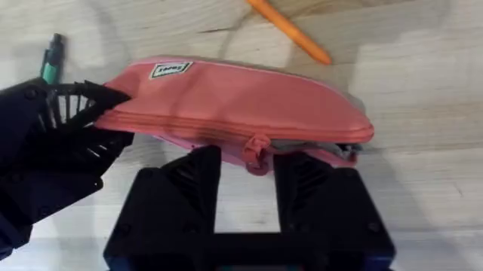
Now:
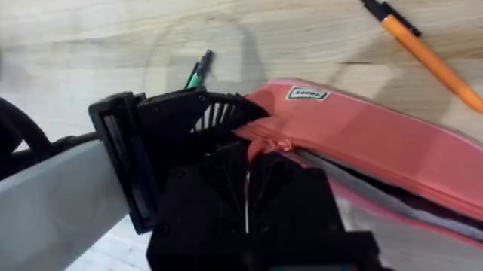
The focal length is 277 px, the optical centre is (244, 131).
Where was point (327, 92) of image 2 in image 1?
[190, 62]
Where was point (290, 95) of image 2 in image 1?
[154, 74]
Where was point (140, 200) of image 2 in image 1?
moved
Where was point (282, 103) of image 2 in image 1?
[146, 83]
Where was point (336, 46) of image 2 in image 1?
[194, 14]
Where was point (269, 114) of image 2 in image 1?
[130, 98]
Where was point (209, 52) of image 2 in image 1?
[57, 36]
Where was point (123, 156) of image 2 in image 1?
out of view
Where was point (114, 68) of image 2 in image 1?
out of view
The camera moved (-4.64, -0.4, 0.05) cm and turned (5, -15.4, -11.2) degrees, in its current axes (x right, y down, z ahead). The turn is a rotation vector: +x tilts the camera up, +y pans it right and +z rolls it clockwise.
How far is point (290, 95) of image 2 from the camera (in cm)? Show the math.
Same point in image 1: (154, 74)
Lens distortion: small
Corrected for the turn = (154, 74) rotated by (-5, 15.4, 11.2) degrees = (241, 92)
Parallax in x = 241 − 290 = -49 px
Pixels from centre = 241 − 244 = -3 px
Depth = (focal length × move right − pixels from centre × move ahead) ÷ parallax = (277 × (-4.64) − (-3) × 0.05) ÷ (-49) = (-1285.28 − (-0.15)) ÷ (-49) = -1285.13 ÷ (-49) = 26.2 cm
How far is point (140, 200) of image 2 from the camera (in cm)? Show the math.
Same point in image 1: it moved, so can't triangulate
Depth by eye ≈ 19.5 cm
